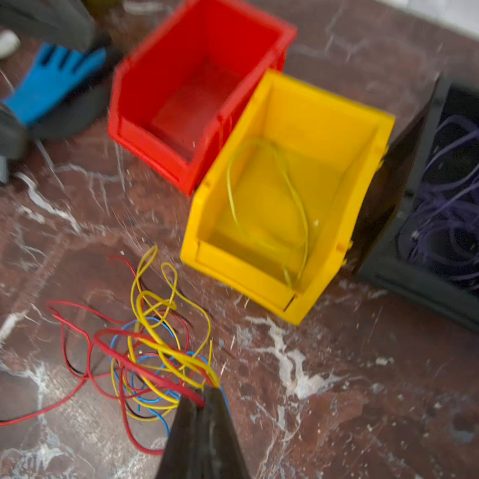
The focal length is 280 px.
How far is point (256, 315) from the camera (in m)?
0.279
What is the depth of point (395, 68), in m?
0.354
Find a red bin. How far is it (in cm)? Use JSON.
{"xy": [188, 79], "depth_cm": 36.6}
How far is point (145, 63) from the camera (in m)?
0.295
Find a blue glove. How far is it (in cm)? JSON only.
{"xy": [64, 68], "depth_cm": 35.7}
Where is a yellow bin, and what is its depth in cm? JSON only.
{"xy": [297, 162], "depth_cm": 32.3}
